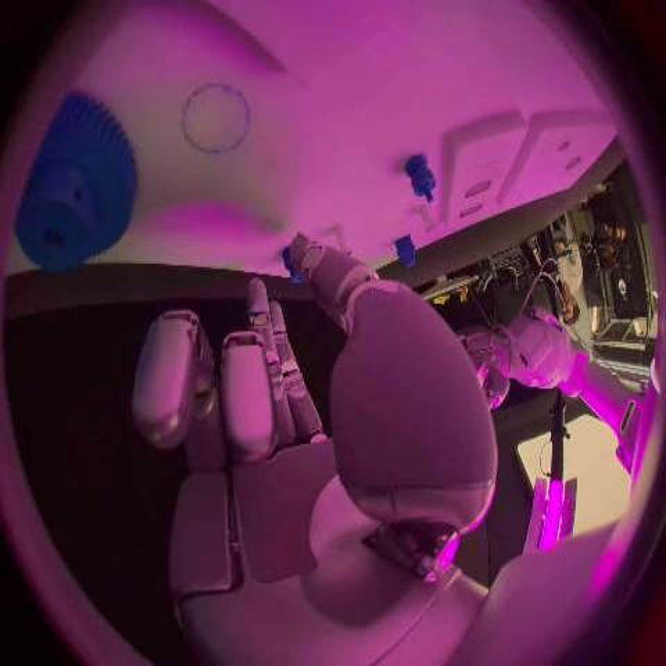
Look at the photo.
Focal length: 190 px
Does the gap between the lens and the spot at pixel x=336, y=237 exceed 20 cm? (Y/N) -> N
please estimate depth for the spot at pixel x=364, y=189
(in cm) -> Approximately 10.2 cm.
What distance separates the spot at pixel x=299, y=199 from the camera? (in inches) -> I'd say 3.8 in.
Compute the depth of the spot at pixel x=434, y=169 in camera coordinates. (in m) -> About 0.094 m.
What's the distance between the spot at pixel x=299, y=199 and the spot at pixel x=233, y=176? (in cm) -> Roughly 3.9 cm.
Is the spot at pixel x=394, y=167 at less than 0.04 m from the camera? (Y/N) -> N
